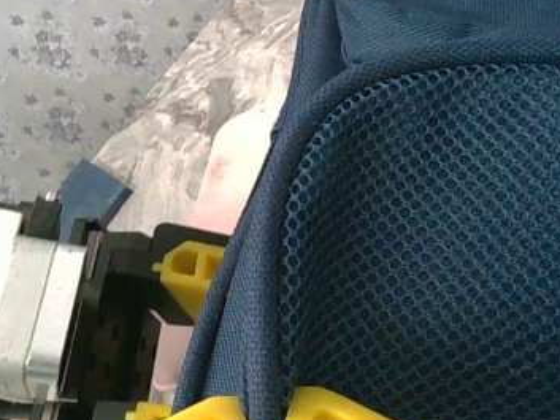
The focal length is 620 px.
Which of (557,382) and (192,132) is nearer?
(557,382)

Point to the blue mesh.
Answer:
(502, 286)

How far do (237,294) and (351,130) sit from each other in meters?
0.04

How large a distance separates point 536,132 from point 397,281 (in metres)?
0.04

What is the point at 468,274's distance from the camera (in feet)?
0.37

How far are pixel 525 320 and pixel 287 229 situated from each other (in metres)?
0.04

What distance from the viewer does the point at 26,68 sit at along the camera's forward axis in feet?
2.13

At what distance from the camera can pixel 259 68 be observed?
527 mm

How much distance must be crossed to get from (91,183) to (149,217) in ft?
0.41

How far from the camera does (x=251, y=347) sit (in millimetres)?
89

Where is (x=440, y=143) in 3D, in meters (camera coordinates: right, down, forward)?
(0.030, -0.013, 0.119)

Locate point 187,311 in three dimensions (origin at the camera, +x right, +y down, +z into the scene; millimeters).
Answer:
(-40, 44, 269)

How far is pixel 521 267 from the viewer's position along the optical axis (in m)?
0.11

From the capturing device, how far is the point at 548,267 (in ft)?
0.37

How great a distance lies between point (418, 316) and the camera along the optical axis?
0.11 metres

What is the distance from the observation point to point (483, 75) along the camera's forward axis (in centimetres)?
12.2

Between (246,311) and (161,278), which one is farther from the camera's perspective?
(161,278)

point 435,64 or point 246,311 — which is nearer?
point 246,311
